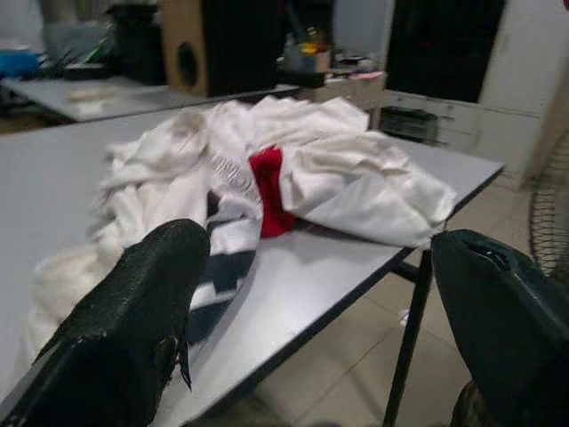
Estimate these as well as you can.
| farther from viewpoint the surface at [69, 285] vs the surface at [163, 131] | The surface at [163, 131] |
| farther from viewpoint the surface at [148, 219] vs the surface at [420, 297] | The surface at [420, 297] |
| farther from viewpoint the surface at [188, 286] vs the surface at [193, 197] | The surface at [193, 197] |
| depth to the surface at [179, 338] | 8.3 cm |
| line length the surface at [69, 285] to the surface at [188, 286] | 18.5 cm |
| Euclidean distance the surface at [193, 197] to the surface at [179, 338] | 23.4 cm |
